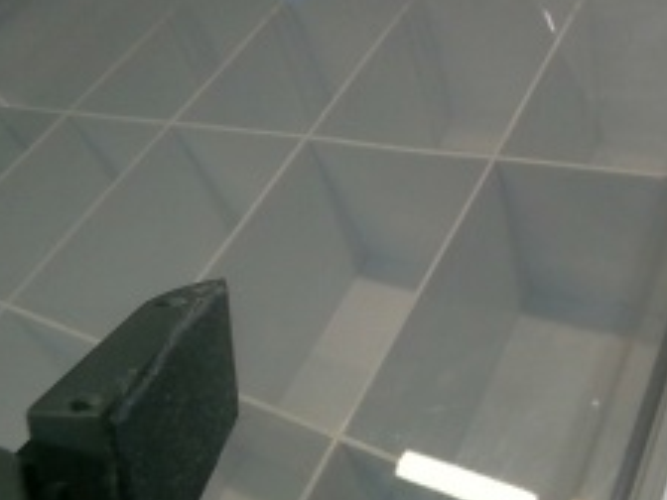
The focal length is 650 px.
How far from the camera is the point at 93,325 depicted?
0.642 feet

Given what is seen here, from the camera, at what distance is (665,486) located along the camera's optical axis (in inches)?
3.00

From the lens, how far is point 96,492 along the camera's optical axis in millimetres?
67

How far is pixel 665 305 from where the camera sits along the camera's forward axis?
9.3 cm

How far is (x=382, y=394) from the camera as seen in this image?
5.26 inches

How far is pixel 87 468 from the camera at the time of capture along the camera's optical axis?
0.220 ft

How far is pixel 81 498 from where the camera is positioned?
0.223ft

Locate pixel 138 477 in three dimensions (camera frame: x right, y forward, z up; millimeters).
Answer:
(-20, 70, -24)

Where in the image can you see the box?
[317,93]

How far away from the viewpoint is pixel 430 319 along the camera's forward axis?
5.61 inches

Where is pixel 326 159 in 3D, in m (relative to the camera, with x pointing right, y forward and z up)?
(-0.001, 0.195, 0.027)
